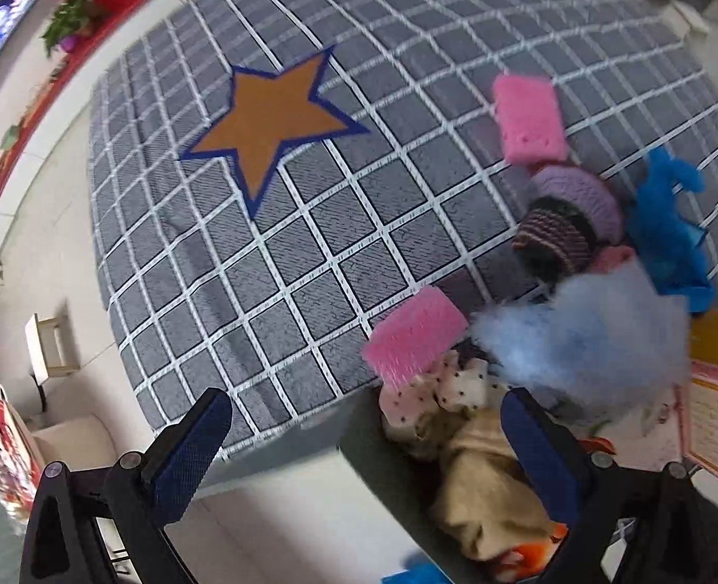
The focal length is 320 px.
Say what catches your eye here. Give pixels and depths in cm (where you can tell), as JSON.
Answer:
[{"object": "bin", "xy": [373, 476]}, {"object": "rug", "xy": [279, 267], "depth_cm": 23.1}]

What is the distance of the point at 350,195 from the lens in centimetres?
22.4

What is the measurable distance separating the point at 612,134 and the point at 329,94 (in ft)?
0.81

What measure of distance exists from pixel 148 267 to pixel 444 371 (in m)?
0.26

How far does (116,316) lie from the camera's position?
0.820 ft

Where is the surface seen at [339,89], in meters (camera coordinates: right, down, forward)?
(-0.017, -0.167, 0.228)

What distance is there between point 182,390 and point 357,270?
0.598 feet

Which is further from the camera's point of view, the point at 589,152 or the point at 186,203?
the point at 186,203

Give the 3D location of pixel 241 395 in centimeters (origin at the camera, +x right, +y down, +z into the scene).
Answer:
(-9.3, 8.1, 23.4)

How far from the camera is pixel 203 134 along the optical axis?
249 mm

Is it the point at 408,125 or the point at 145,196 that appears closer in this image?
the point at 408,125

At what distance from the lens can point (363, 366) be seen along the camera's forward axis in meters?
0.22

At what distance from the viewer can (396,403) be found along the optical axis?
0.572 ft

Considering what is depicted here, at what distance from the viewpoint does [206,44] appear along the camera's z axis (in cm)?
25.9

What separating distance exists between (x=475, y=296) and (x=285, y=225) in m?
0.14

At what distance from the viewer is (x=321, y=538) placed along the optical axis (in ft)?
0.70

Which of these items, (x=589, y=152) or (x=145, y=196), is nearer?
(x=589, y=152)

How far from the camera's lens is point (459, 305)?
0.21 m
